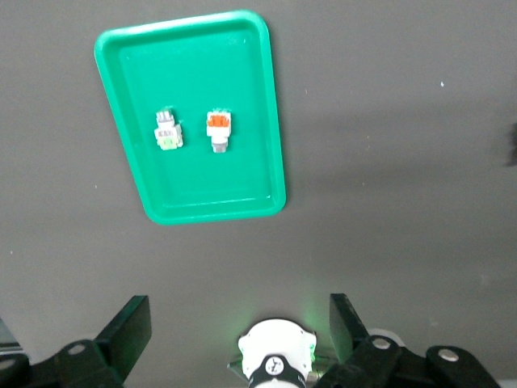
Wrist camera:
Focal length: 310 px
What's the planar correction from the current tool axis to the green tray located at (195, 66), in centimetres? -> Go 9 centimetres to the left and 24 centimetres up.
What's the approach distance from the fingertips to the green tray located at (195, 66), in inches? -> Around 14 inches to go.
